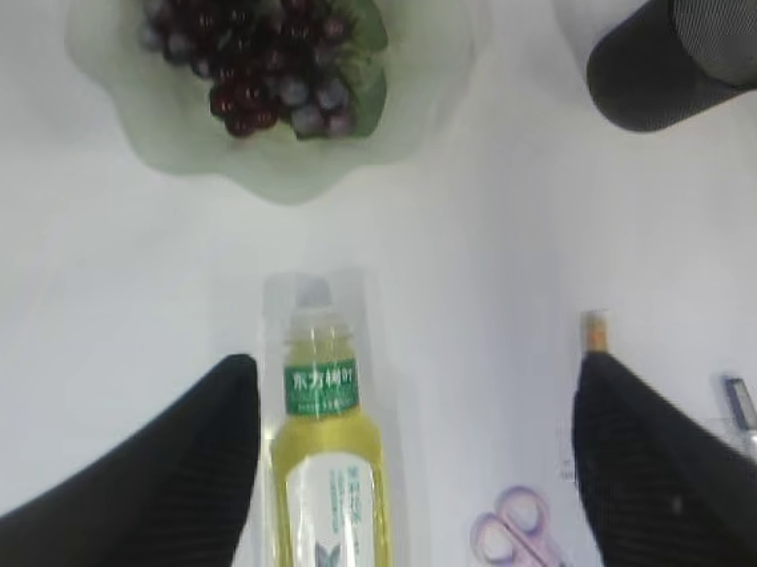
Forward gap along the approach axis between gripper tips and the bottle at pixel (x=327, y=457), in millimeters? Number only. 173
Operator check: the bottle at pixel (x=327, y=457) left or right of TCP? left
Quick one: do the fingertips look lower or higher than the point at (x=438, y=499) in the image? higher
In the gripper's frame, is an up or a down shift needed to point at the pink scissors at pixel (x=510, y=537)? down
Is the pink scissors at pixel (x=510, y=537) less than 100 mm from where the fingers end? no
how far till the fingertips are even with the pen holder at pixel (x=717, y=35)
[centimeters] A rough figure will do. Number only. 35
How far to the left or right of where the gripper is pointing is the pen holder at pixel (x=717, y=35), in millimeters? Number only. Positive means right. 200
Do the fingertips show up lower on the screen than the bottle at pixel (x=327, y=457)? no
